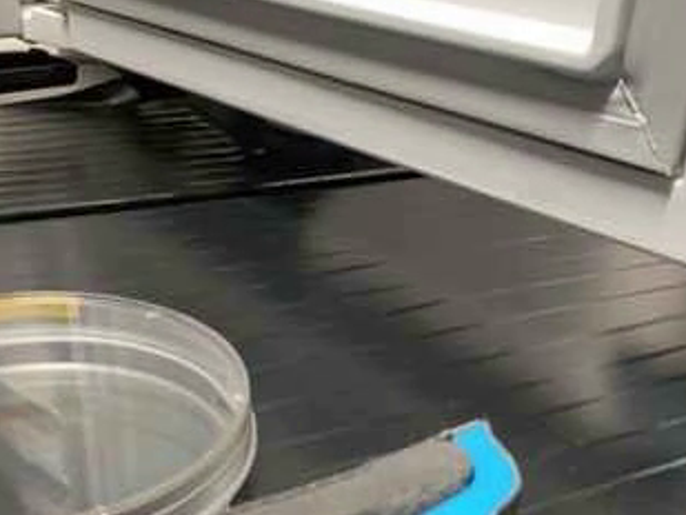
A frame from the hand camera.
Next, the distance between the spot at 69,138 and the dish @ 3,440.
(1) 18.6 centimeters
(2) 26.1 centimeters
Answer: 2
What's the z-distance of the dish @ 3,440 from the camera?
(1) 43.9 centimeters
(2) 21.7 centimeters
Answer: 2
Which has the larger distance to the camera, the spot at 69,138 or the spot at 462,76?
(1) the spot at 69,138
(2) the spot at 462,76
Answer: 1
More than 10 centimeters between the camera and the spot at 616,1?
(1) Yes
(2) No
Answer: 1
